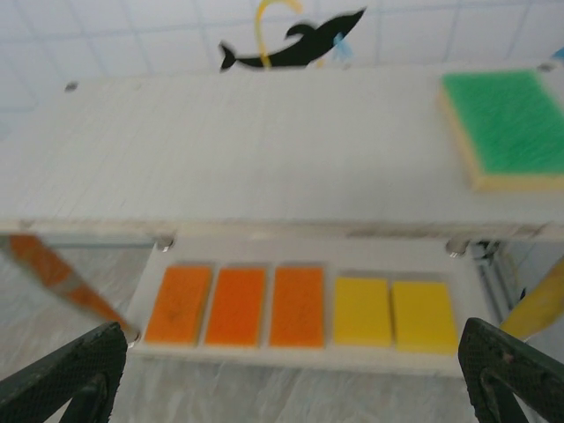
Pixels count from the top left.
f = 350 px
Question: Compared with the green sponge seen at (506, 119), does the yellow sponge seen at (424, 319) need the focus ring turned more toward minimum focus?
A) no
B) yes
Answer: A

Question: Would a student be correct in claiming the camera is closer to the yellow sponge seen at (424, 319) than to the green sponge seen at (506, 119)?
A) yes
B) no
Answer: B

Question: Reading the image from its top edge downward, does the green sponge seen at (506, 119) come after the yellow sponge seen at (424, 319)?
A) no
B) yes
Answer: A

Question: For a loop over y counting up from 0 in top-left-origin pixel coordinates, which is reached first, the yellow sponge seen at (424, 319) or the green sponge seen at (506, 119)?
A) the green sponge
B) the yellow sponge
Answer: A

